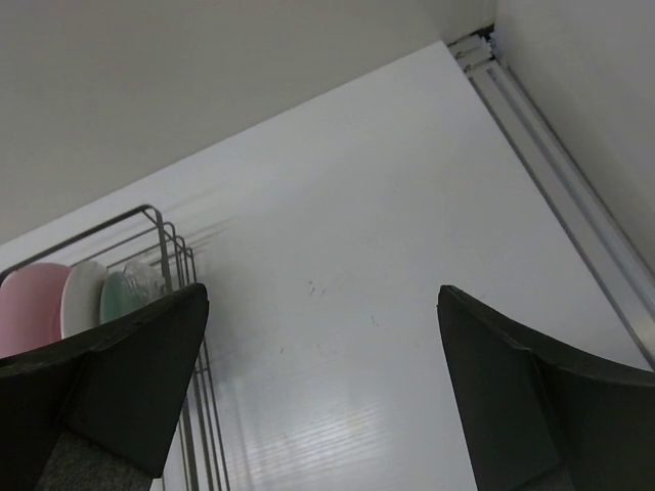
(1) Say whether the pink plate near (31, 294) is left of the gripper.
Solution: Yes
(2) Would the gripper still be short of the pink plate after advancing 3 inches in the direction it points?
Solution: Yes
